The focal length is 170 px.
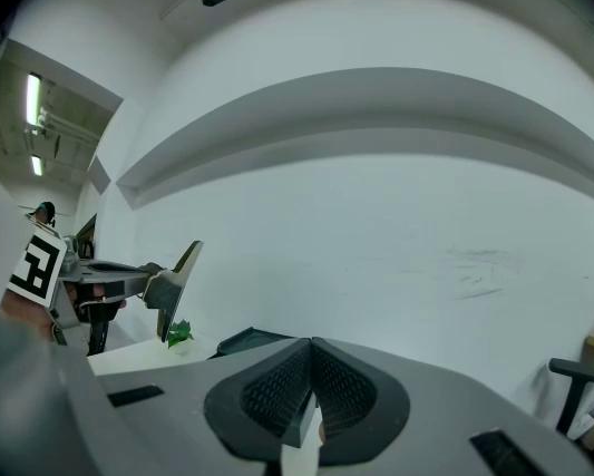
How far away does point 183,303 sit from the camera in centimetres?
57.7

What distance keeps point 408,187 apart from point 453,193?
0.12 meters

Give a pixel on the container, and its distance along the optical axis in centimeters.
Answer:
(247,337), 39.7 centimeters

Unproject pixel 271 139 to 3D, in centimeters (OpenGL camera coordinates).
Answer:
(-8.9, 33.2, -53.2)

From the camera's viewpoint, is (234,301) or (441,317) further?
(234,301)

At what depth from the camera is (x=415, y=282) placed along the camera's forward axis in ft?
1.08

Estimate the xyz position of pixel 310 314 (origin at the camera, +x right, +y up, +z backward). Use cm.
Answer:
(3.3, -19.7, -40.0)

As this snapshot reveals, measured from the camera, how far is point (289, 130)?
0.51m

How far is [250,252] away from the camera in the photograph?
490 mm

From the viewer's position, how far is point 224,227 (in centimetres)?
54.1

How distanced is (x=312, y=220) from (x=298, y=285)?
0.580ft

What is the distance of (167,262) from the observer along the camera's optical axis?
644 mm

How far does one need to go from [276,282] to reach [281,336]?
0.15 meters

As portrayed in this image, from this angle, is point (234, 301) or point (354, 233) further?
point (234, 301)

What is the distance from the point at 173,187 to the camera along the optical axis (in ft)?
2.32

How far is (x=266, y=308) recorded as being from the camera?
0.45m

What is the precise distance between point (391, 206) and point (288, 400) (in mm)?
423
